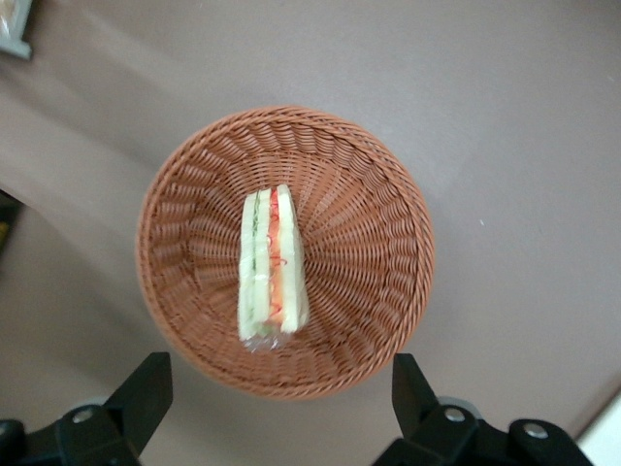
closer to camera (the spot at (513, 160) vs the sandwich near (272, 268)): sandwich near (272, 268)
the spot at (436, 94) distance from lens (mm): 381
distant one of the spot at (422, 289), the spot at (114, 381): spot at (114, 381)
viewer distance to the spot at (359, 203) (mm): 392
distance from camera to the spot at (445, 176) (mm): 395
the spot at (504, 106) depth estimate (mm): 379
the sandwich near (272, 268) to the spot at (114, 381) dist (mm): 298
